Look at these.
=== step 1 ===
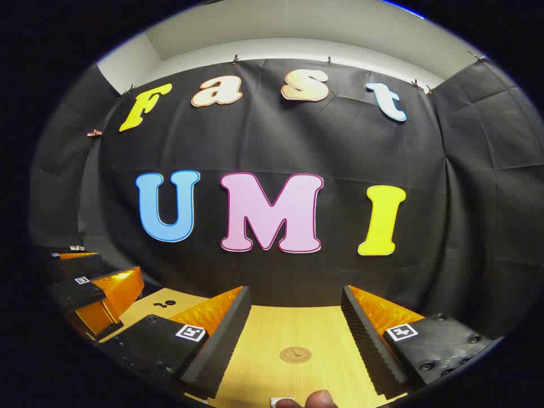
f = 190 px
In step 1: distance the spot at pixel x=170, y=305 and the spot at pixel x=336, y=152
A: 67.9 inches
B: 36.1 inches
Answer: B
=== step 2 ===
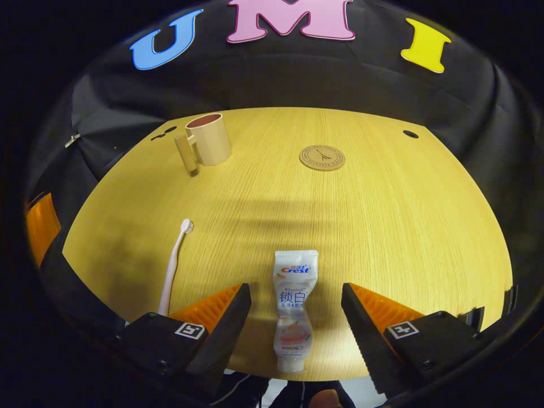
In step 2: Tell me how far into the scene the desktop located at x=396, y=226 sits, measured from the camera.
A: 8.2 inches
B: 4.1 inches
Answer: A
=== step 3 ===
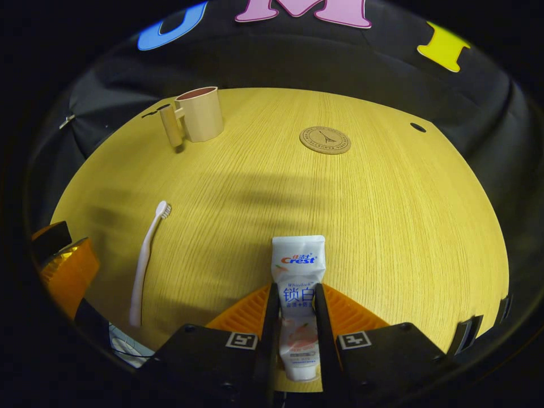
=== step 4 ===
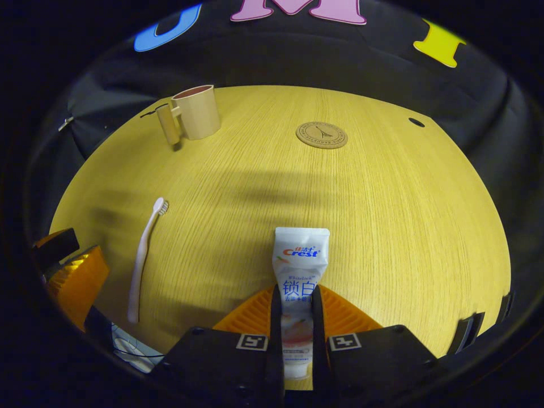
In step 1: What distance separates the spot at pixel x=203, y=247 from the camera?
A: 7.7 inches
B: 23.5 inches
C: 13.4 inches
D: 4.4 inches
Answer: B
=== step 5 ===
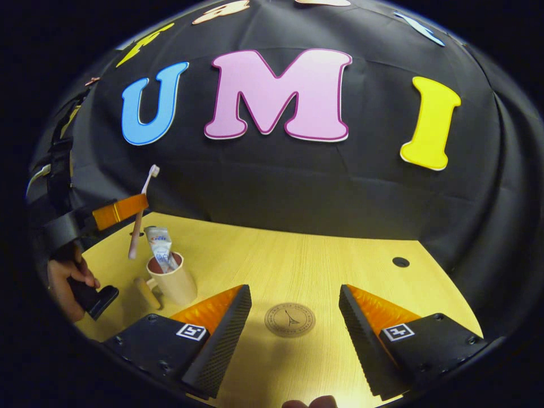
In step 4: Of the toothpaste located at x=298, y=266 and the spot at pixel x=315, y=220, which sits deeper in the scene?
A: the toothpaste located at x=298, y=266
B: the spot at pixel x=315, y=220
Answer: B
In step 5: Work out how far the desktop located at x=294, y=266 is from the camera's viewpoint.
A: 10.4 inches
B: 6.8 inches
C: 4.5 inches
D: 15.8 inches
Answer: D
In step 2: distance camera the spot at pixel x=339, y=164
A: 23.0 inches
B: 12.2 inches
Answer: B
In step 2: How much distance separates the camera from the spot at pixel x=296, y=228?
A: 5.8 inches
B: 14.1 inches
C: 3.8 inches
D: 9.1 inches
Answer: D
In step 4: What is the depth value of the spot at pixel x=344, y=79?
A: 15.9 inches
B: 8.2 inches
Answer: A
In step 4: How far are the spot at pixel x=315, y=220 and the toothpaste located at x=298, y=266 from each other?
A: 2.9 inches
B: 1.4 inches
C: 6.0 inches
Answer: A
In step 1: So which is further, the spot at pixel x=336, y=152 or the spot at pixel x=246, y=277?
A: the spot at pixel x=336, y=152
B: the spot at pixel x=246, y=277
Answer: B
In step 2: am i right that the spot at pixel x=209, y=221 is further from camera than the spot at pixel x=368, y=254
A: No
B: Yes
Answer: B
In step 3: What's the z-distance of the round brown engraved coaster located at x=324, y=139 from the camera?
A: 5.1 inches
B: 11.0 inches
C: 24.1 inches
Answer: B
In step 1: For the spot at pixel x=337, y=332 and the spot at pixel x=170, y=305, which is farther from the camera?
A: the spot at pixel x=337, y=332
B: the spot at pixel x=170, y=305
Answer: B
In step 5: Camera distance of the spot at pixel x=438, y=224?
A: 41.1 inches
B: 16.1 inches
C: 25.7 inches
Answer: B
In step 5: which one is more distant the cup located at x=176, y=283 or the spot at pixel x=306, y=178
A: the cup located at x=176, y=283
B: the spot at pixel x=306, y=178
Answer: B
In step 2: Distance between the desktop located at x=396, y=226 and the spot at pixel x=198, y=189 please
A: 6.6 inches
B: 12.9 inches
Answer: B
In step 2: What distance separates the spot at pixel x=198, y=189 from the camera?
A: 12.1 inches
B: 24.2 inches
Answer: A
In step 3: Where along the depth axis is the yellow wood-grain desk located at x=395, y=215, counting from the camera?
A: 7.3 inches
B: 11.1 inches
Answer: A
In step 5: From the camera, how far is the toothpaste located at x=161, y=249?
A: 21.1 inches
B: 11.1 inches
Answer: B
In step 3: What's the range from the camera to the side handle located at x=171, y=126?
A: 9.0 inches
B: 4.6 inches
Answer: A
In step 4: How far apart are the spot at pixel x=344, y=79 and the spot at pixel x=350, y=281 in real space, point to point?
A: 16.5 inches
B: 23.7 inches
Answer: B
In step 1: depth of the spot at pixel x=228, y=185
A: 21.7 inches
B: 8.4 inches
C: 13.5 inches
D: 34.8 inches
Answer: A
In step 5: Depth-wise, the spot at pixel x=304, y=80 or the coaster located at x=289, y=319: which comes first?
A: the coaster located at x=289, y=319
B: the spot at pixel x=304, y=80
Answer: A
